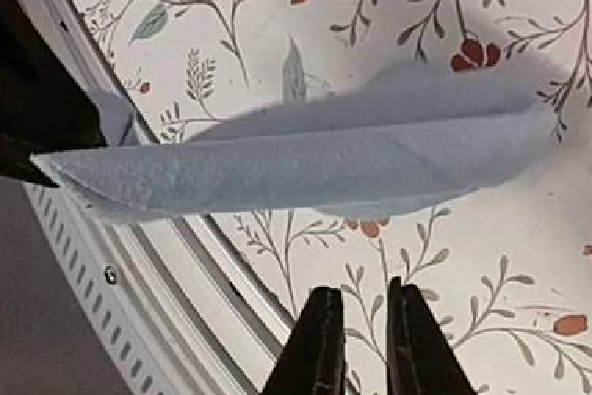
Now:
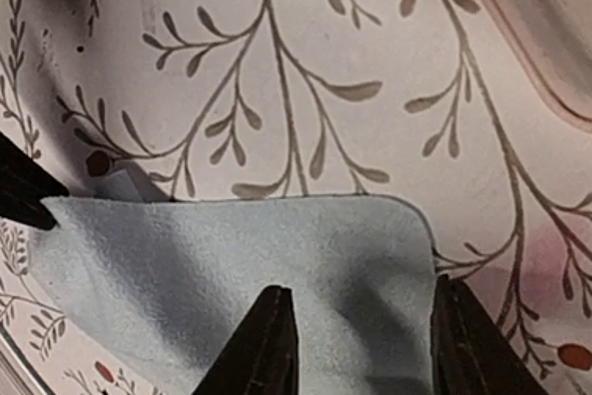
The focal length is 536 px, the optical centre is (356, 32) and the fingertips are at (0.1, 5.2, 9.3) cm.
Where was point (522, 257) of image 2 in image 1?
[588, 26]
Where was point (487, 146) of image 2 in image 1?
out of view
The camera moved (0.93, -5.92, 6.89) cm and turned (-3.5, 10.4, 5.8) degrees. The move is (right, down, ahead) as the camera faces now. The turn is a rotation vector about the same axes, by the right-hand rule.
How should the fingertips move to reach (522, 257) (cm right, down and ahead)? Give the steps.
Match in image 1: (588, 26)
Lens distortion: too large to triangulate
Depth by eye ≈ 9.1 cm
Right of the camera ≈ 3.1 cm
Down from the camera ≈ 4.2 cm
From the fingertips = (right, down, depth) - fingertips = (3.1, 4.2, 9.1) - (0.1, 5.2, 9.3) = (3.0, -1.0, -0.2) cm
Between the fingers? maybe
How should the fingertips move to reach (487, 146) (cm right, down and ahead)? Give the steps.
Match in image 1: out of view, so can't triangulate
Depth by eye ≈ 9.5 cm
Right of the camera = (x - centre x) × depth / focal length = (487 - 356) × 9.5 / 536 = 2.3 cm
Down from the camera = (y - centre y) × depth / focal length = (146 - 32) × 9.5 / 536 = 2.0 cm
From the fingertips = (right, down, depth) - fingertips = (2.3, 2.0, 9.5) - (0.1, 5.2, 9.3) = (2.2, -3.2, 0.2) cm
Between the fingers? no
